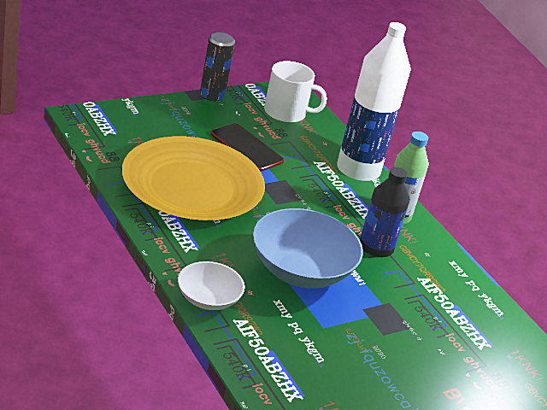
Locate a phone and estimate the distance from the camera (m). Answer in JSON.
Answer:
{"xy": [248, 146], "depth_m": 2.207}

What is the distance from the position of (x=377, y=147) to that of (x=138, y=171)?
0.453 meters

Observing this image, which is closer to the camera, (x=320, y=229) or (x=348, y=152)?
(x=320, y=229)

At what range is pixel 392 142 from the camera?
4.131 m

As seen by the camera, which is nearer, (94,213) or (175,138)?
(175,138)

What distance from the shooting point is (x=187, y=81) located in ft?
13.819

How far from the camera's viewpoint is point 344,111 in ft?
13.932

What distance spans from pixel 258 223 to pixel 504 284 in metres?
1.812

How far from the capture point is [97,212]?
3477mm

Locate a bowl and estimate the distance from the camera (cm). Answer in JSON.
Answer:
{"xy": [210, 285], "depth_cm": 185.7}

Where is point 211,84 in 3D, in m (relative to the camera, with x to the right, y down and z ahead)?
(-0.125, -0.244, 2.309)

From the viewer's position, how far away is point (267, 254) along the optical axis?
193.3 centimetres

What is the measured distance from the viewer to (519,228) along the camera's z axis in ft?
12.562

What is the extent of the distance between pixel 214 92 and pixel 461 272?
2.116 ft

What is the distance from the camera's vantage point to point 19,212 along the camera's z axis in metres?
3.408

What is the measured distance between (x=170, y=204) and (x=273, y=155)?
274mm

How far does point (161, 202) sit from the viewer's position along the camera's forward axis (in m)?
2.007

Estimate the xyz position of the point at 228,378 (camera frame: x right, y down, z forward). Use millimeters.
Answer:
(-67, 258, 1698)

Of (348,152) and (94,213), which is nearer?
(348,152)
